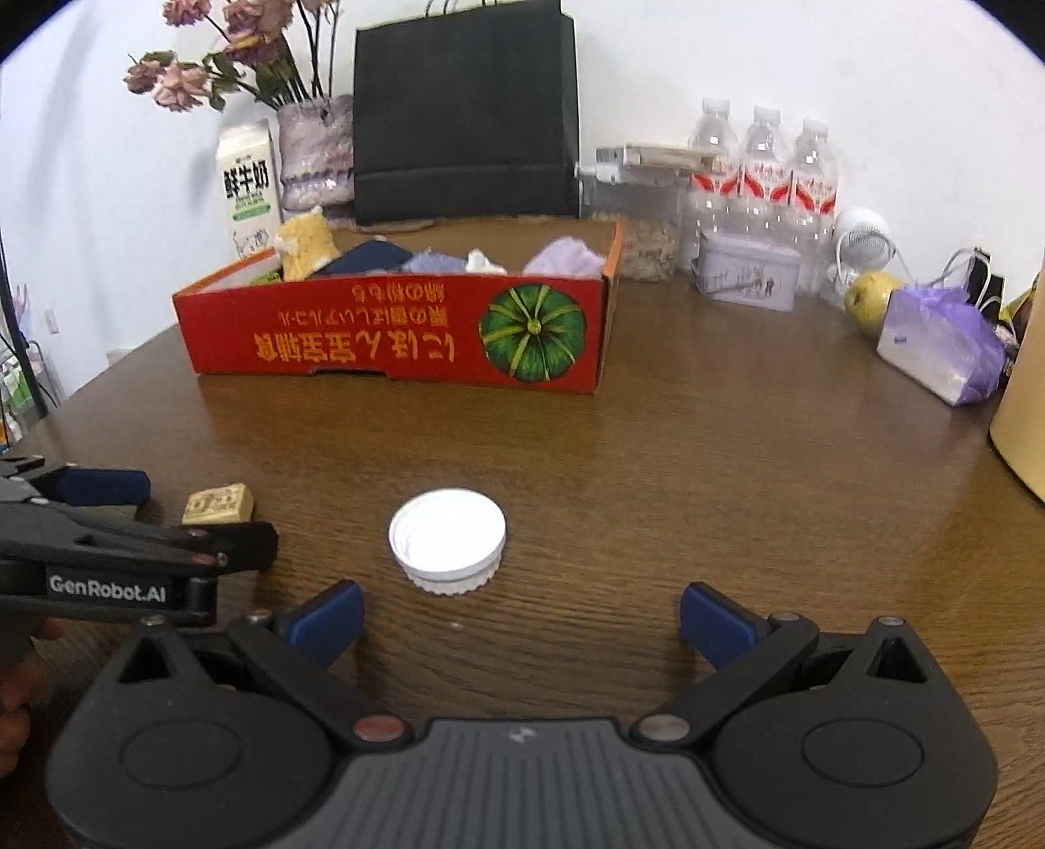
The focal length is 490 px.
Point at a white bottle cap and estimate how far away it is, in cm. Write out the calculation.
Location: (447, 531)
Endpoints: (388, 542), (506, 542)
Span in the image = 506 − 388 = 118 px
True span ≈ 4.1 cm
Distance = focal length × true span / span in the image = 490 × 4.1 / 118 = 17.0 cm
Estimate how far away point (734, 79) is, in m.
0.391
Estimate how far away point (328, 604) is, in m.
0.107
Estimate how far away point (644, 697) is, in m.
0.132
